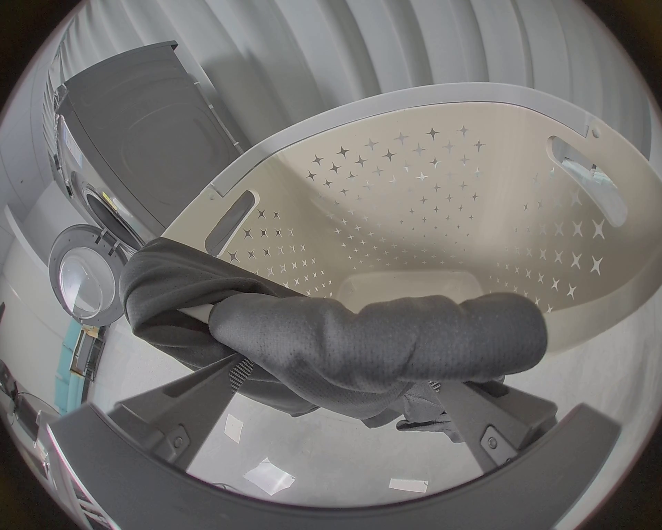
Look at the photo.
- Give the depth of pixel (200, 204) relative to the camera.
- That's 166 millimetres.
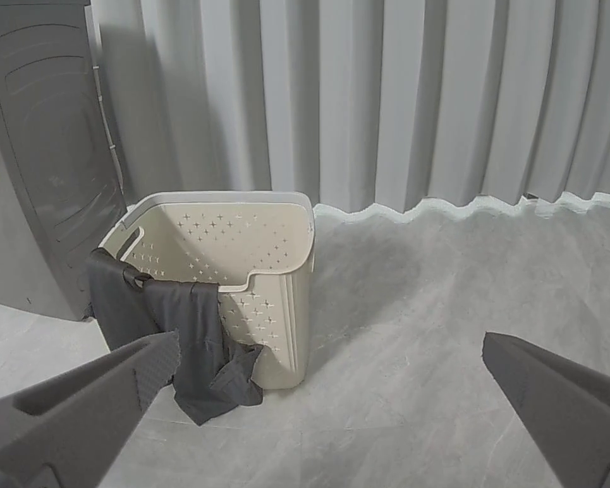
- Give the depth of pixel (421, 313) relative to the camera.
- That's 842 millimetres.
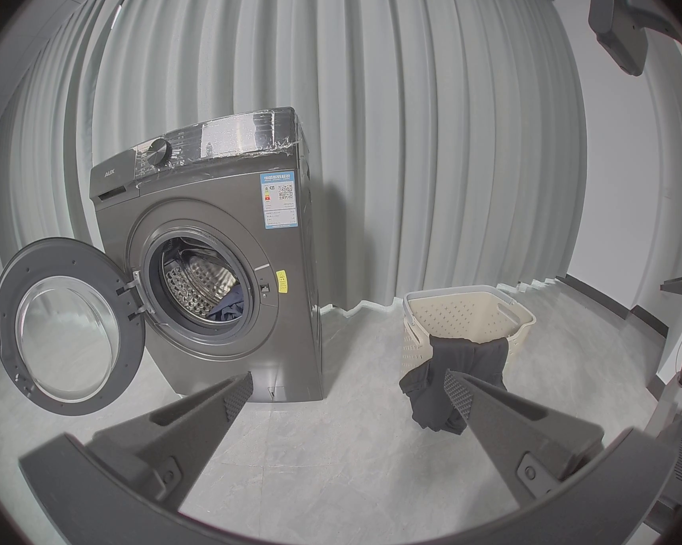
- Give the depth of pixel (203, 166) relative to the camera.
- That's 333 millimetres.
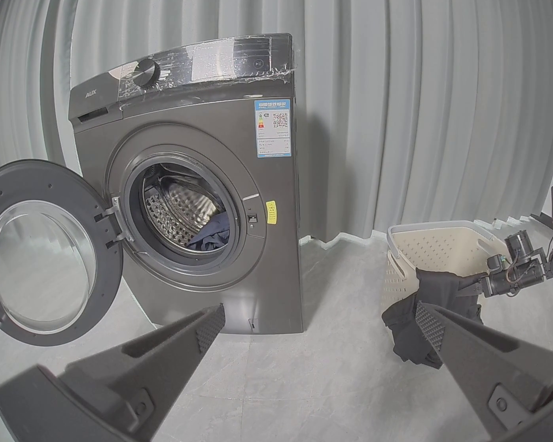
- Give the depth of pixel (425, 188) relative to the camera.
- That's 950 millimetres.
